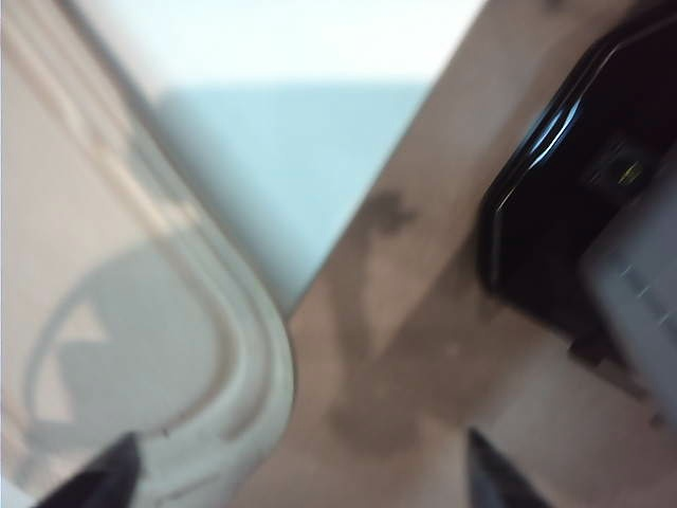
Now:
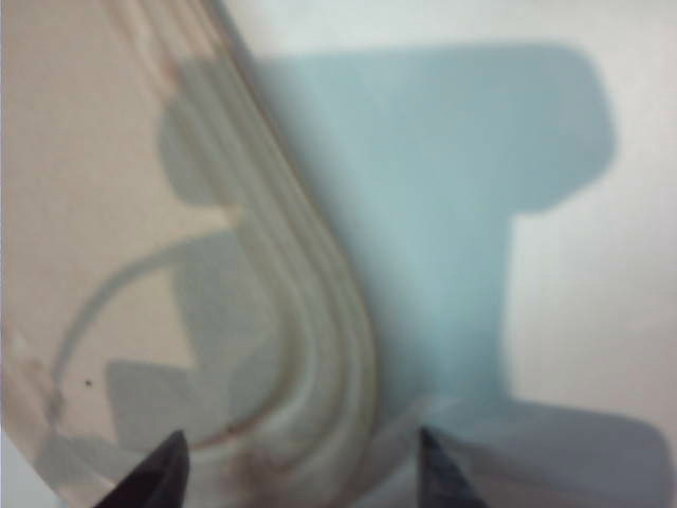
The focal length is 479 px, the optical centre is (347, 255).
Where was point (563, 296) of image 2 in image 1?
[99, 235]
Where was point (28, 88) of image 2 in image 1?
out of view
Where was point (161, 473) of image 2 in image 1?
on the gripper
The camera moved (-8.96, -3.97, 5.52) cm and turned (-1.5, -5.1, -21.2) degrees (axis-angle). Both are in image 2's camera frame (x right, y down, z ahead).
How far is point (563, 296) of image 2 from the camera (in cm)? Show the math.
In image 1: (99, 235)
Lens distortion: small
With the camera's turn undone = (99, 235) rotated by (1.5, 5.1, 21.2) degrees = (174, 146)
Shift in x = 174 − 563 = -389 px
Pixels from centre = 174 − 347 = -173 px
Depth = (focal length × move right − pixels from centre × move ahead) ÷ shift = (479 × (-8.96) − (-173) × 5.52) ÷ (-389) = (-4291.84 − (-954.96)) ÷ (-389) = -3336.88 ÷ (-389) = 8.6 cm
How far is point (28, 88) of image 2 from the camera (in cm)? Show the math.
In image 1: out of view, so can't triangulate
Estimated depth ≈ 11.0 cm
